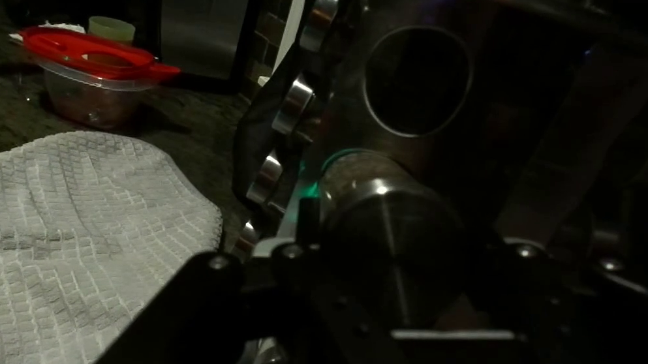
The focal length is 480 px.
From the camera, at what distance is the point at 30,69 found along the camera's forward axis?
825 mm

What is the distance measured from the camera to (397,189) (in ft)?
0.47

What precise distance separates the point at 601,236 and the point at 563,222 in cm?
2.8

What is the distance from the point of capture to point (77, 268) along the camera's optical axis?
42.9 centimetres

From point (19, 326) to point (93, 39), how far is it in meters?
0.54

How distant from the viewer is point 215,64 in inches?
40.15

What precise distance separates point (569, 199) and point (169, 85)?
0.89m

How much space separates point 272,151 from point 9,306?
26.2 cm

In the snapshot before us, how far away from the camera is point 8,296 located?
0.39m

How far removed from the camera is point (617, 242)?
246 millimetres

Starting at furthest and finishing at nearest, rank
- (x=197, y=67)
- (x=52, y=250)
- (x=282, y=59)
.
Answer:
(x=197, y=67), (x=282, y=59), (x=52, y=250)

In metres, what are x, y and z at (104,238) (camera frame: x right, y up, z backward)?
(-0.228, -0.059, -0.483)

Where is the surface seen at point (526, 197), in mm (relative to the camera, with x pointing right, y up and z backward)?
(87, -7, -213)

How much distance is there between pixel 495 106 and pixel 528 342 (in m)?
0.12

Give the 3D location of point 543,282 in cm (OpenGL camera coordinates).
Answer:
(4.8, -2.2, -11.0)

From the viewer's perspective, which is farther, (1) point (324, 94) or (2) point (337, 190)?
(1) point (324, 94)

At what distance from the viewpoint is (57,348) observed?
36.0 cm

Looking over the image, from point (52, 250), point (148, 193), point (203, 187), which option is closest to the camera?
point (52, 250)

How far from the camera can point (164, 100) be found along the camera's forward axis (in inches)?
35.21

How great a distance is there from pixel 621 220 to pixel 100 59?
0.74m

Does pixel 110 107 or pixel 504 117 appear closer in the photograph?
pixel 504 117

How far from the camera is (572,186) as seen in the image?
21.7 cm

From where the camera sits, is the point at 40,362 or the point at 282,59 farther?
the point at 282,59
